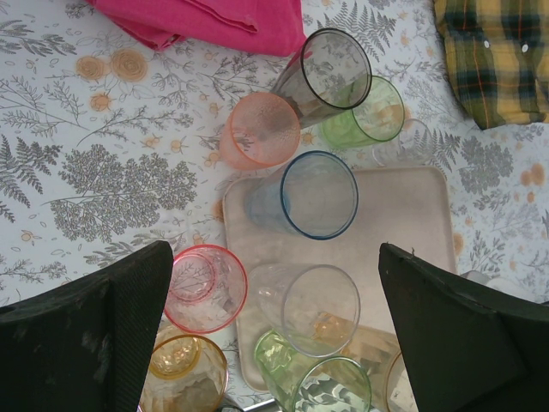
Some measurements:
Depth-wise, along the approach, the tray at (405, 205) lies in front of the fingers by 0.264 m.
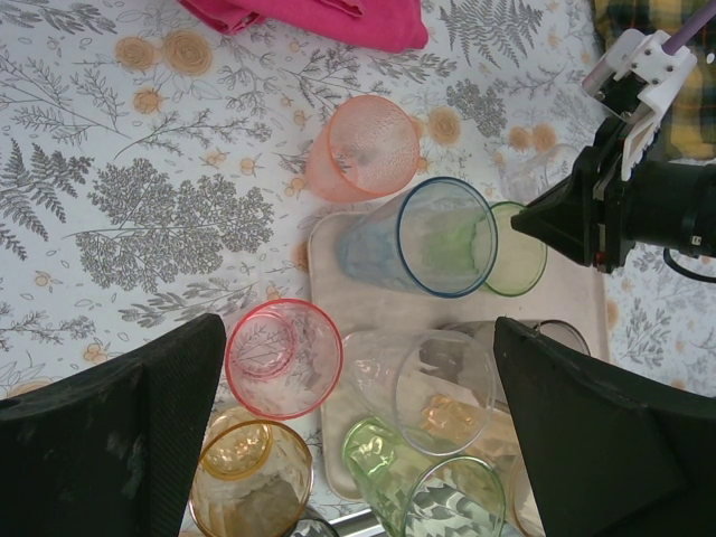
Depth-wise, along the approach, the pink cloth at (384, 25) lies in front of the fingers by 0.366 m.
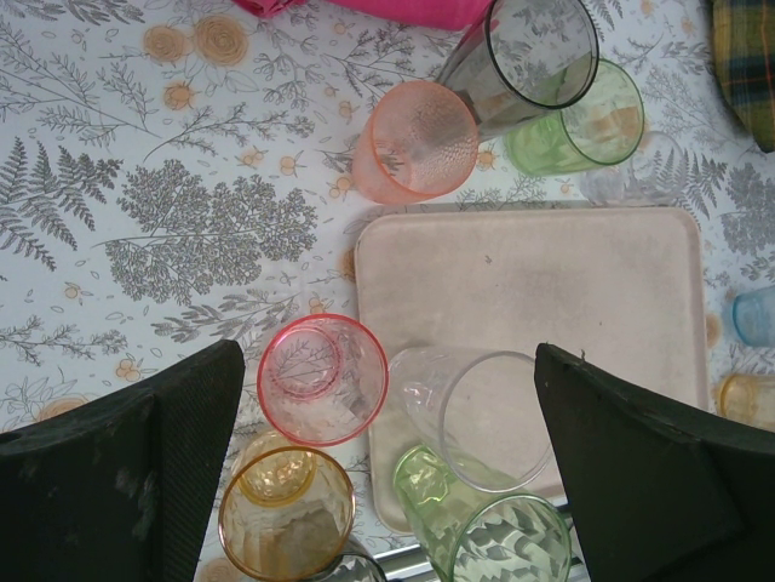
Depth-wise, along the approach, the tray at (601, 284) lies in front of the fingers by 0.231 m.
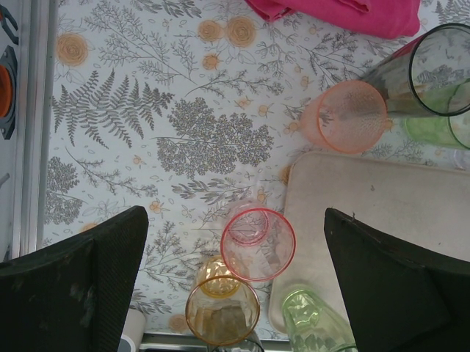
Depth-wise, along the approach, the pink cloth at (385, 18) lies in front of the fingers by 0.309 m.
